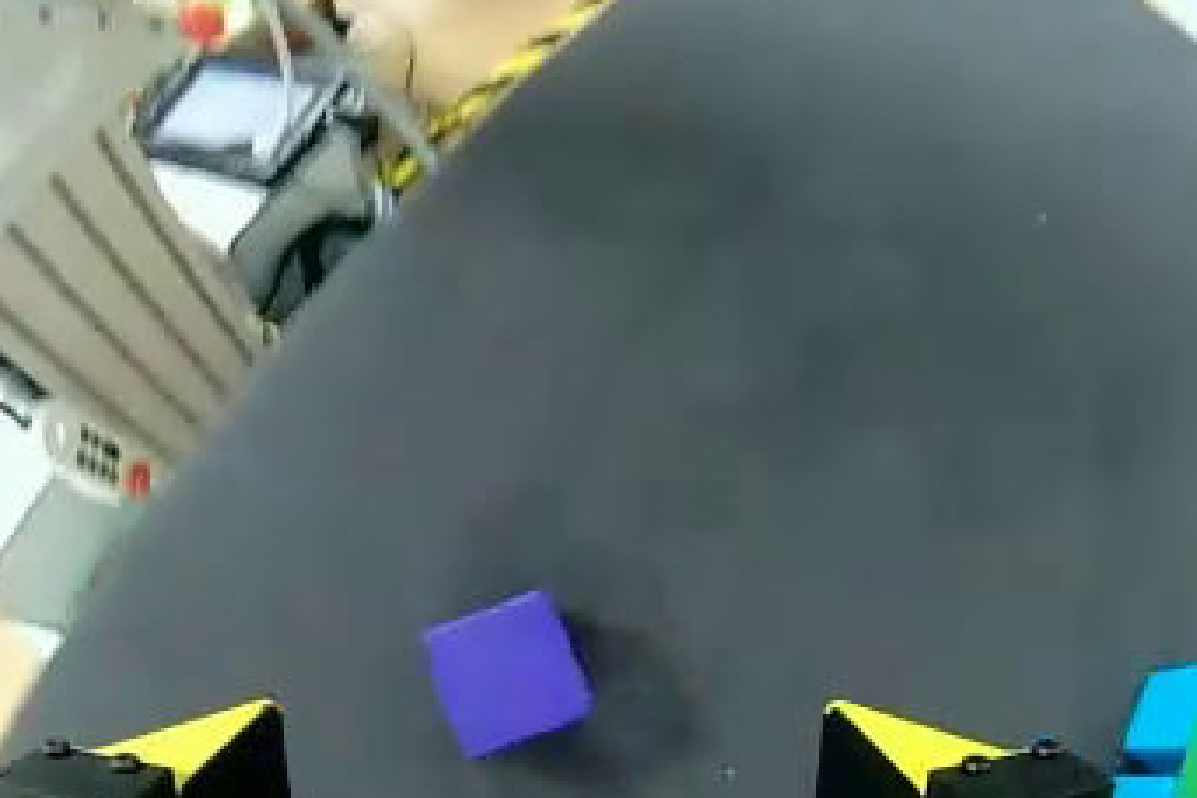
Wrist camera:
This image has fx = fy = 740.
Question: Hey, how wide's the purple cube at (505, 670), in mm? Number only.
Answer: 30

Question: How far is the purple cube at (505, 670) from the blue cube at (1181, 691), in mm? Number only.
Answer: 211

